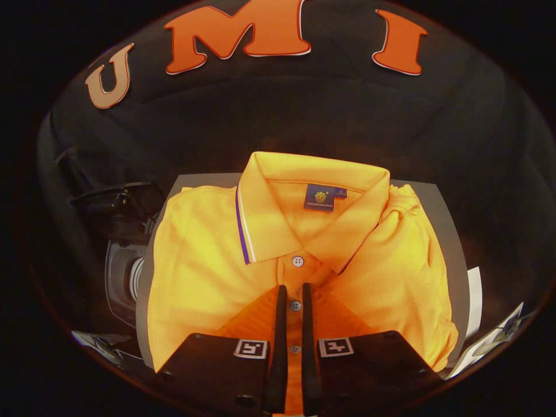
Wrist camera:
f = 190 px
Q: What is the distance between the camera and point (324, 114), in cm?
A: Around 45.4 cm.
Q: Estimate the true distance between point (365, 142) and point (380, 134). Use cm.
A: Around 6.3 cm.
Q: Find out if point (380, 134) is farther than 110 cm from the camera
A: No.
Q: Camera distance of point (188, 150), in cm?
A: Around 58.6 cm.
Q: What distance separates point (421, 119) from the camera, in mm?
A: Around 386 mm.
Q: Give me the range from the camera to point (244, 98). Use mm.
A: Around 421 mm.
